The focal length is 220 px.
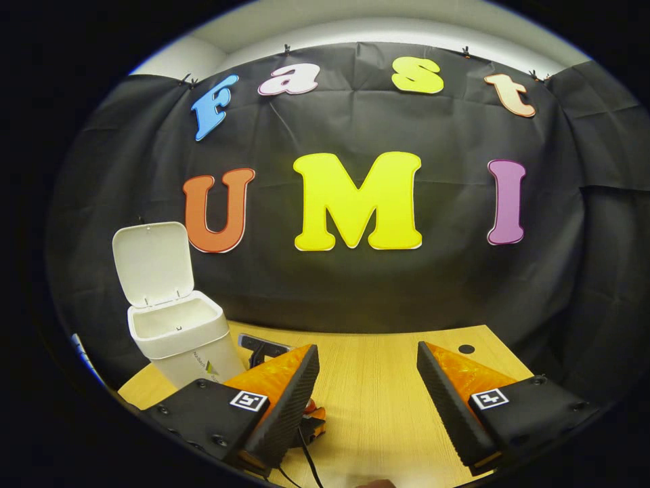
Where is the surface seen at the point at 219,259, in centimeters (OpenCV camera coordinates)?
(-37.6, 5.6, 69.8)

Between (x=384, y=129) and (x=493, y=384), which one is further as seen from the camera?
(x=384, y=129)

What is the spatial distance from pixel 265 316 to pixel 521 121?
122.3cm

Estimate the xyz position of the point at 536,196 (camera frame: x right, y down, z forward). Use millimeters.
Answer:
(659, -188, 425)

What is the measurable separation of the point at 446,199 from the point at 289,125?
21.98 inches

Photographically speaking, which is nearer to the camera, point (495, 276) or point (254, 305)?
point (495, 276)

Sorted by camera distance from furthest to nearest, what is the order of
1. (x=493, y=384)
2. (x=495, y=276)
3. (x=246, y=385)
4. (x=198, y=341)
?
1. (x=495, y=276)
2. (x=198, y=341)
3. (x=246, y=385)
4. (x=493, y=384)

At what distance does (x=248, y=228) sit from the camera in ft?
2.17

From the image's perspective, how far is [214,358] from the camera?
0.32 m

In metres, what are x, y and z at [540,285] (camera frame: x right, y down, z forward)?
(0.741, 0.162, 0.458)

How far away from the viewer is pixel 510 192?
45.5 cm

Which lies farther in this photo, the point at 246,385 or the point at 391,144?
the point at 391,144

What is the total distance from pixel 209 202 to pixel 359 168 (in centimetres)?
53.2

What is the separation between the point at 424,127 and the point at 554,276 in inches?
29.60

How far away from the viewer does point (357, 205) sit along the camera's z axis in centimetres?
58.3

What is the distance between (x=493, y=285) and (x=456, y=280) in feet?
0.47

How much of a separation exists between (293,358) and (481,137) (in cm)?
75.5

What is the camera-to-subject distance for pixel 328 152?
589 millimetres

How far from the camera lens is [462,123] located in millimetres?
475

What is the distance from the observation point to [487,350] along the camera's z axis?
0.45 m

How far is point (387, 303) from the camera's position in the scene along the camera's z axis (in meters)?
0.62

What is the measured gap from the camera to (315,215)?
615 millimetres

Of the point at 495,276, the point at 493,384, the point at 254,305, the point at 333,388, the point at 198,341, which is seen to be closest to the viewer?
the point at 493,384
